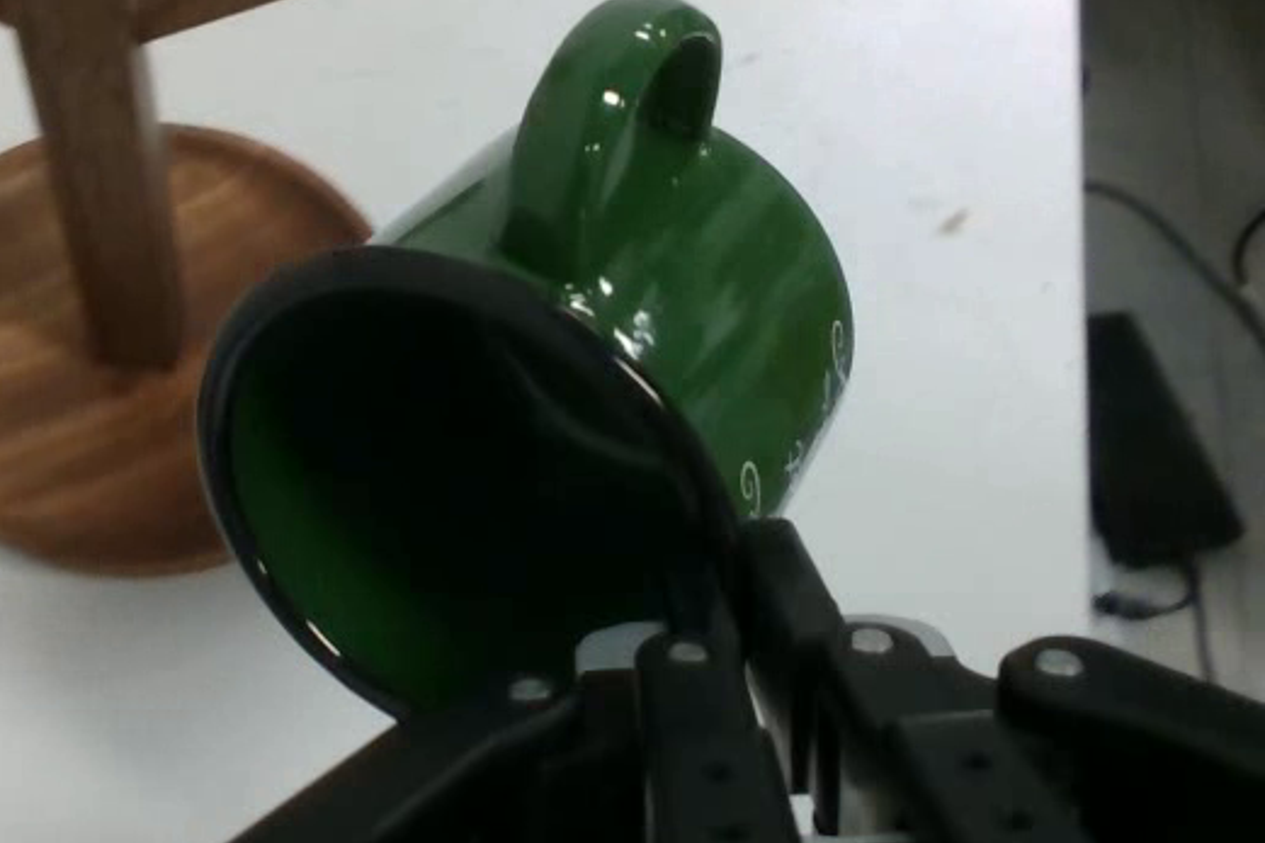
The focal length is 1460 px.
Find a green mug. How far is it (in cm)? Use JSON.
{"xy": [479, 423], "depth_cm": 25.7}
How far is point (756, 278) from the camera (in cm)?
21.4
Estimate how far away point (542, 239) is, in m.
0.183
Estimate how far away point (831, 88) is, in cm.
51.1
